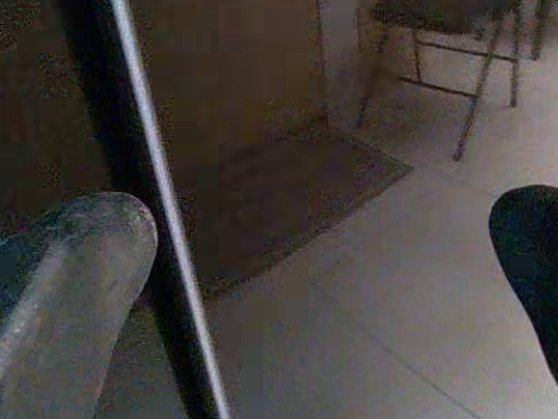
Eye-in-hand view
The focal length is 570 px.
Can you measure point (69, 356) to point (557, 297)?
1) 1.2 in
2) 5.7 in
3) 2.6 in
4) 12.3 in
3
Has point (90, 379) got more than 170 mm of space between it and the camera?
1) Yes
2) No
2
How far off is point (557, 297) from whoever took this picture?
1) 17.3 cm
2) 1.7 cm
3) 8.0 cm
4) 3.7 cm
3
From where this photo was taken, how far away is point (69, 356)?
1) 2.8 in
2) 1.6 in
1
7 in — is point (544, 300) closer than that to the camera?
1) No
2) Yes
2
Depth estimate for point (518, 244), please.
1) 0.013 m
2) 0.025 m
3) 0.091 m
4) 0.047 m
3
